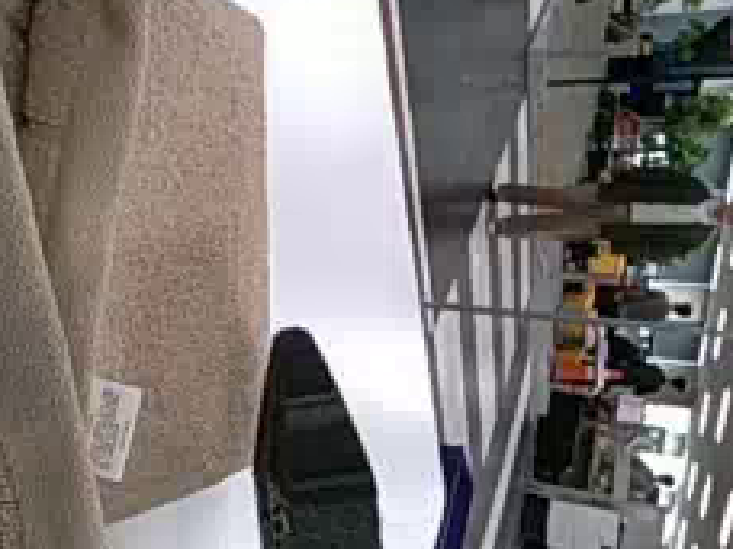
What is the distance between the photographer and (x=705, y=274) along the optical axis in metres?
11.716

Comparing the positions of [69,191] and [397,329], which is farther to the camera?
[397,329]

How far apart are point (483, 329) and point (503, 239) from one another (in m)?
0.833

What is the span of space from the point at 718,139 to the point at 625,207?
25.495 feet

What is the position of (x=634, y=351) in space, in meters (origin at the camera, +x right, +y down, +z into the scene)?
(3.341, 0.992, 9.562)

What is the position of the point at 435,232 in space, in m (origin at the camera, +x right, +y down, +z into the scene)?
(0.361, -0.231, 4.006)

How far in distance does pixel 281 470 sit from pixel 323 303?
10.92 inches

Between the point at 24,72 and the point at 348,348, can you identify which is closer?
the point at 24,72

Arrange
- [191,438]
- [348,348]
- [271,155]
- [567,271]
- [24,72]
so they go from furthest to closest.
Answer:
[567,271] > [348,348] > [271,155] > [191,438] > [24,72]

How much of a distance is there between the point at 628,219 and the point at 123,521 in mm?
4622

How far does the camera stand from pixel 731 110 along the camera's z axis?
11186 mm

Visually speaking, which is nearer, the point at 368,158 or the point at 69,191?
the point at 69,191

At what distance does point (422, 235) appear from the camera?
12.279 feet

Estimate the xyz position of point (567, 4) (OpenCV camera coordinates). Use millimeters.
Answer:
(2131, -2946, 8127)

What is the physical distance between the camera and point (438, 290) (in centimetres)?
414.0

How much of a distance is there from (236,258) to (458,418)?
4697mm

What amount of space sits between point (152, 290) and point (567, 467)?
9.627 m

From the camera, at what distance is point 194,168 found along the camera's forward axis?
31.5cm

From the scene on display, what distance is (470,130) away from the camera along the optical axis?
4.601 m

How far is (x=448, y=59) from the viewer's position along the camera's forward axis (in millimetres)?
4006

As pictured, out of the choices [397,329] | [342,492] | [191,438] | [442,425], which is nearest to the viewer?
[342,492]

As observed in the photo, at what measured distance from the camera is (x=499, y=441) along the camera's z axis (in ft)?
21.503

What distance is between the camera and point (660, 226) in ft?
14.919
